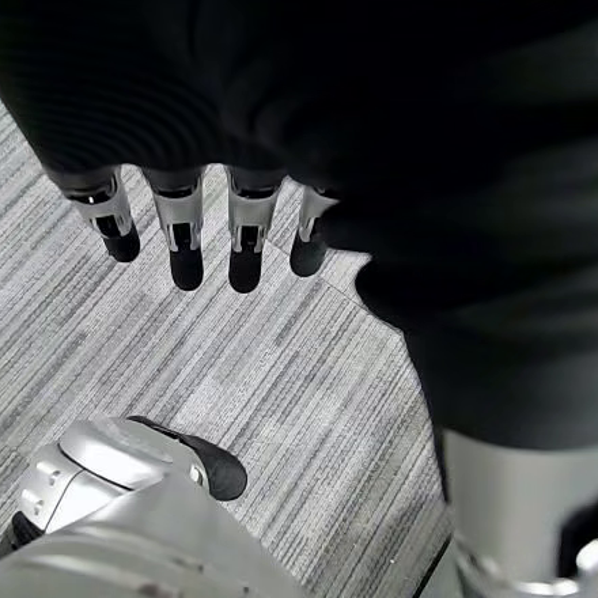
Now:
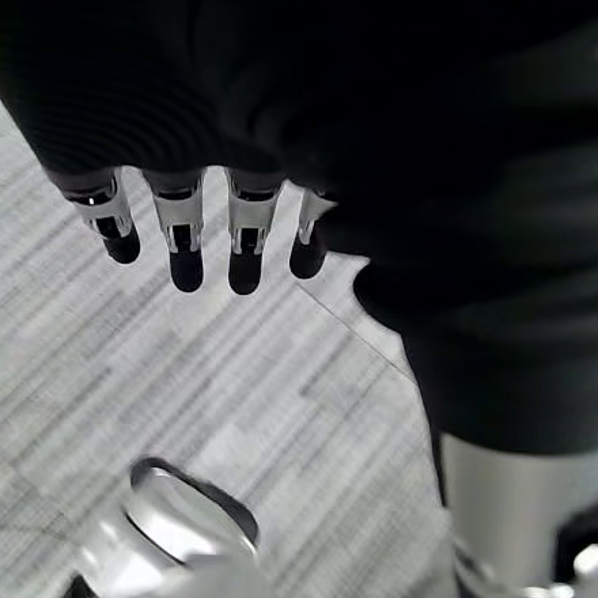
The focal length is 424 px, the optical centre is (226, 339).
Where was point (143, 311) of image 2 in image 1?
[112, 273]
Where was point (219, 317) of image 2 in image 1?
hidden
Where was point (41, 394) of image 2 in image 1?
[17, 364]
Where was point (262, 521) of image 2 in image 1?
[249, 467]
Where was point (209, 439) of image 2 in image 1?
[191, 394]
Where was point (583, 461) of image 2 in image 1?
on the gripper
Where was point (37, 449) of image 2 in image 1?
[17, 418]
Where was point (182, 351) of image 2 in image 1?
[155, 309]
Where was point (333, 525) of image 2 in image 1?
[318, 465]
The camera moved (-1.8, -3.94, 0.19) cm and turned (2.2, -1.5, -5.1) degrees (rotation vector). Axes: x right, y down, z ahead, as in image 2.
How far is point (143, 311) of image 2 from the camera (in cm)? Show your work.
In image 1: (112, 273)
Lens distortion: small
Corrected for the turn = (112, 273) rotated by (-2.2, 1.5, 5.1) degrees = (130, 281)
Disparity in y = 281 − 311 = -30 px
Pixels from centre = 281 − 339 = -58 px
Depth = (focal length × move down − pixels from centre × move ahead) ÷ disparity = (424 × (-3.94) − (-58) × 0.19) ÷ (-30) = (-1670.56 − (-11.02)) ÷ (-30) = -1659.54 ÷ (-30) = 55.3 cm
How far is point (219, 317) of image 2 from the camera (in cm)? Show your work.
In image 1: hidden, so can't triangulate
Depth by eye ≈ 55.0 cm
